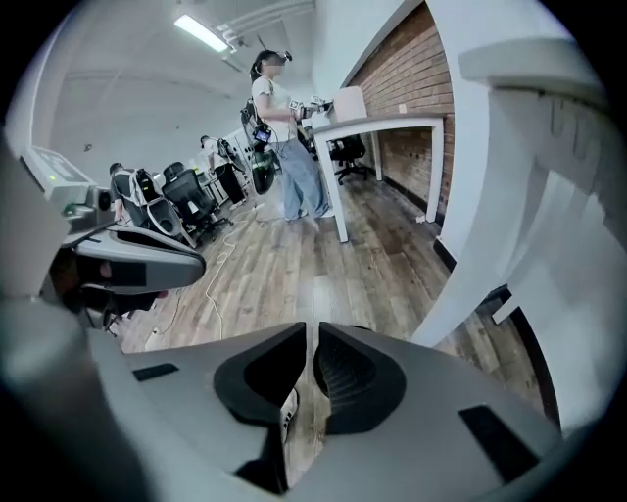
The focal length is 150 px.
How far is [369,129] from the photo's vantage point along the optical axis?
61.1cm

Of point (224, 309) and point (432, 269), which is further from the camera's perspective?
point (224, 309)

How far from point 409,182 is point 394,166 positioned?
32.1 cm

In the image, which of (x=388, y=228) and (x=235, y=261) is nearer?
(x=388, y=228)

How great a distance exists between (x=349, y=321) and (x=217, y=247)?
1786 mm

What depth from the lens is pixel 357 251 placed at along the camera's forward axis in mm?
990

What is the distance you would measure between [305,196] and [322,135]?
756mm

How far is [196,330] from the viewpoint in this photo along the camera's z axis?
0.837 metres

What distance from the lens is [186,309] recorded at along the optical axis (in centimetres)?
102.7

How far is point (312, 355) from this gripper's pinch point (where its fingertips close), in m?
0.645

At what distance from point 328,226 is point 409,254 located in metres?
0.715

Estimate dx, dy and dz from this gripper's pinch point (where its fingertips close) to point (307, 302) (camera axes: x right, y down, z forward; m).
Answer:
(-0.018, 0.248, 0.707)

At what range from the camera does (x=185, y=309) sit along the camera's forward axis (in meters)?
1.032

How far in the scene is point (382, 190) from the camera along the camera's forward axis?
1588 millimetres

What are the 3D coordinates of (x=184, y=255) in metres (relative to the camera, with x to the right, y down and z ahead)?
(-0.107, 0.005, 0.102)

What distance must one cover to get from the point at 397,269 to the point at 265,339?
0.891m

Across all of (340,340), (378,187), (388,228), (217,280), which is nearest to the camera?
(340,340)

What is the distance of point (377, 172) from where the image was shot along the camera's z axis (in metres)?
1.769

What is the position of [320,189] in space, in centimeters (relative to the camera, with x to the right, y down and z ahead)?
(8.8, -57.2, 135.1)

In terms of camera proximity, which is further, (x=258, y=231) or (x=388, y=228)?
(x=258, y=231)

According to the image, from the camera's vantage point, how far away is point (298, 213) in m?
1.610

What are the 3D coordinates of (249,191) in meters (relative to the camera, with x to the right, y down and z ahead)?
(-1.728, -1.609, 3.780)

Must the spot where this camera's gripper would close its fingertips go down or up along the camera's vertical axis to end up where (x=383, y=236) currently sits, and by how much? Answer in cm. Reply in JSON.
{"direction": "up", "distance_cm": 14.7}

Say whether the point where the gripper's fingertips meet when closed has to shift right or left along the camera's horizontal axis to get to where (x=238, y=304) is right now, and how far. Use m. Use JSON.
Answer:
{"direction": "left", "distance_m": 0.503}

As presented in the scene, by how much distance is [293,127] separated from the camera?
1018 mm

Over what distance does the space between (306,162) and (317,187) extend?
256 mm

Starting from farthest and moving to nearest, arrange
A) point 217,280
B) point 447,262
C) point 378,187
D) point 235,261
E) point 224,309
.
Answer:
point 378,187
point 235,261
point 217,280
point 224,309
point 447,262
